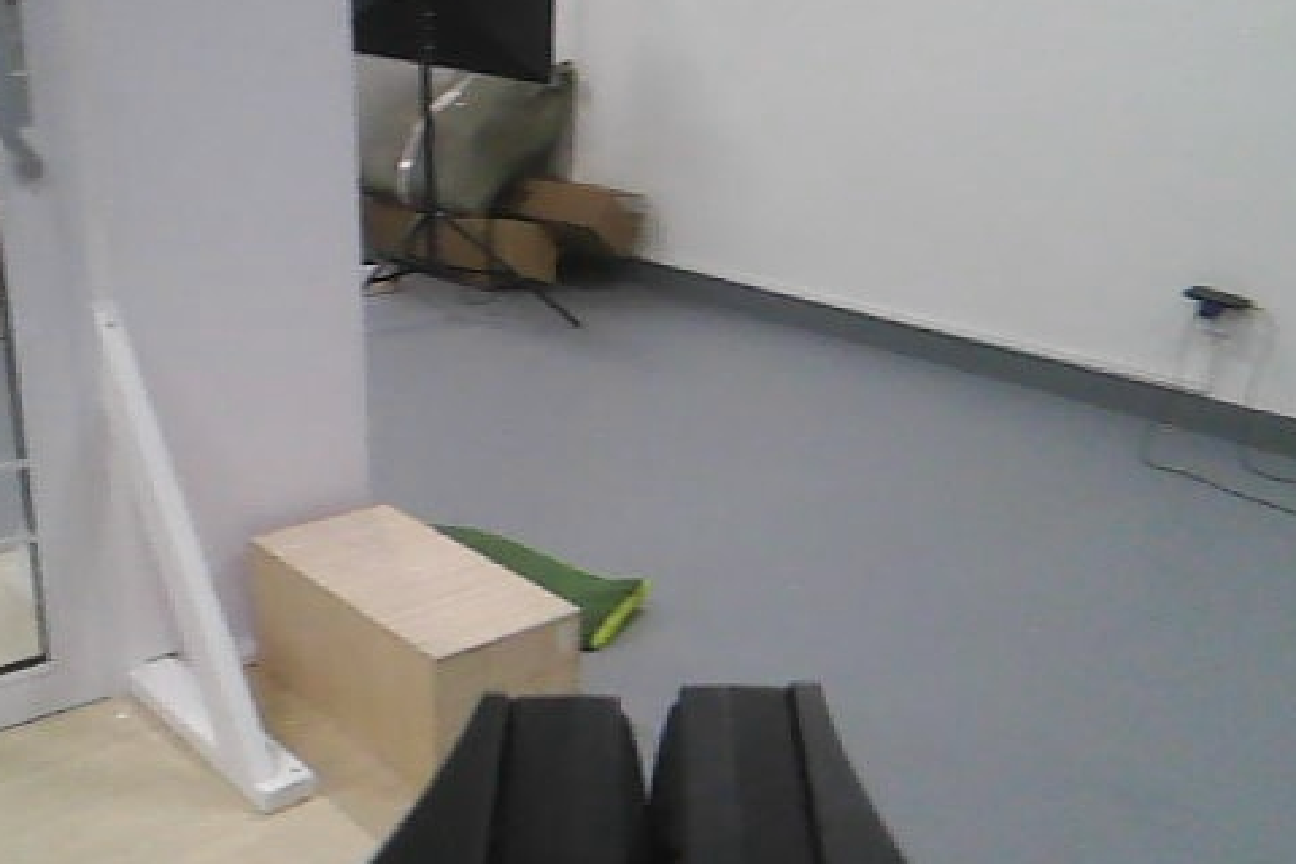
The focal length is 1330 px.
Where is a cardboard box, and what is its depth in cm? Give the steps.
Location: (390, 625)
Edge pixels: (338, 719), (465, 548)
Size in the image = √((465 - 338)² + (719 - 548)²) = 213 px
Real size ≈ 29.8 cm
Distance from the camera = focal length · real size / size in the image = 1330 · 29.8 / 213 = 186.1 cm
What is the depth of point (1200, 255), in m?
3.68
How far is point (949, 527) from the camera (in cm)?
289.2
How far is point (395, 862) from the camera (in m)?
0.10
